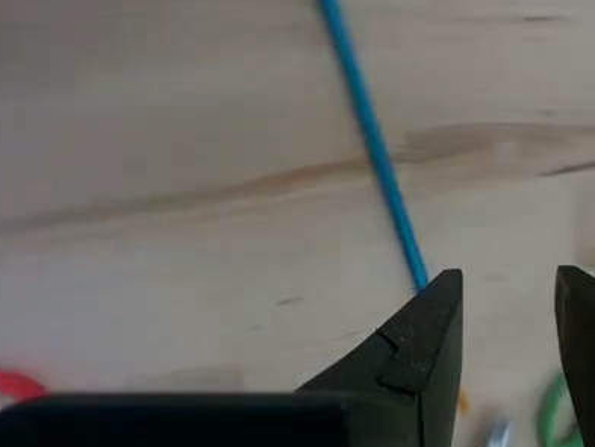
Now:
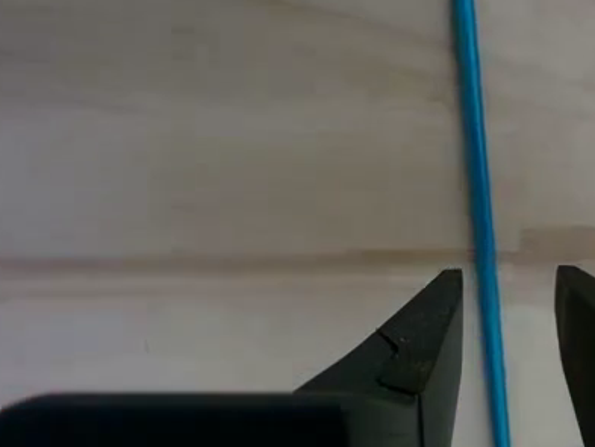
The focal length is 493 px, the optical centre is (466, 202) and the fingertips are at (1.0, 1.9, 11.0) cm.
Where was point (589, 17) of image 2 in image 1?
out of view
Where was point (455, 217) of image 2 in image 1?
[348, 133]
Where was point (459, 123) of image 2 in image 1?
[336, 59]
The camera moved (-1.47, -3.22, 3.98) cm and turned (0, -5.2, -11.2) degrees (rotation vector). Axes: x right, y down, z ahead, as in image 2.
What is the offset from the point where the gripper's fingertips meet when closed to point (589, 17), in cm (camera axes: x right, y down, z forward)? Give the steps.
Same point in image 1: out of view, so can't triangulate
Depth by eye: about 11.5 cm
Right of the camera = (x - centre x) * depth / focal length = (589 - 466) * 11.5 / 493 = 2.9 cm
Down from the camera = (y - centre y) * depth / focal length = (17 - 202) * 11.5 / 493 = -4.3 cm
Offset = (right, down, depth) - fingertips = (2.9, -4.3, 11.5) - (1.0, 1.9, 11.0) = (1.9, -6.2, 0.5) cm
Between the fingers? no
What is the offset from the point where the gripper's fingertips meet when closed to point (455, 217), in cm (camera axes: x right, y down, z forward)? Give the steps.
Same point in image 1: (348, 133)
Lens distortion: small
Without the rotation = (348, 133) rotated by (0, 5.2, 11.2) degrees = (409, 117)
Shift in y = 117 - 217 = -100 px
Pixels from centre = 117 - 202 = -85 px
Depth = (focal length * move down - pixels from centre * move ahead) / shift = (493 * (-3.22) - (-85) * 3.98) / (-100) = (-1587.46 - (-338.3)) / (-100) = -1249.16 / (-100) = 12.5 cm
Right of the camera = (x - centre x) * depth / focal length = (455 - 466) * 12.5 / 493 = -0.3 cm
Down from the camera = (y - centre y) * depth / focal length = (217 - 202) * 12.5 / 493 = 0.4 cm
Offset = (right, down, depth) - fingertips = (-0.3, 0.4, 12.5) - (1.0, 1.9, 11.0) = (-1.3, -1.5, 1.5) cm
Between the fingers? no
